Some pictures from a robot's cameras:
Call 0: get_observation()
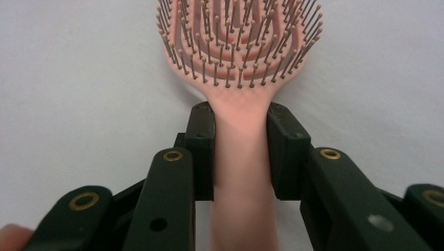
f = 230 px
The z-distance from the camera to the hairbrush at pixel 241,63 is 93 mm.
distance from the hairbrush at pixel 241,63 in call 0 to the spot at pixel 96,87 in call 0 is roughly 79 mm
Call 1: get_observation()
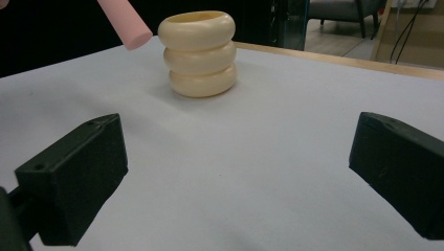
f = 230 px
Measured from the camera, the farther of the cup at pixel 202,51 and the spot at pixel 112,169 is the cup at pixel 202,51.
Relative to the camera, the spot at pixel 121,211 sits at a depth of 175 mm.
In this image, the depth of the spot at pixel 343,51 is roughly 2520 mm.
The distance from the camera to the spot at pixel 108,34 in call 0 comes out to 128 mm.
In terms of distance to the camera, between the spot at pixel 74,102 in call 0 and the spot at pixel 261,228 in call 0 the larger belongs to the spot at pixel 74,102 in call 0.
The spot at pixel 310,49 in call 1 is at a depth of 2678 mm.
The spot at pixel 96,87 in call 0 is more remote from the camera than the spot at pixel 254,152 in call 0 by 33 mm.
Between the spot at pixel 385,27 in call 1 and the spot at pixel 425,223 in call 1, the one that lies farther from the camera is the spot at pixel 385,27 in call 1.
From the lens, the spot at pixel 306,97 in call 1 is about 297 mm away.
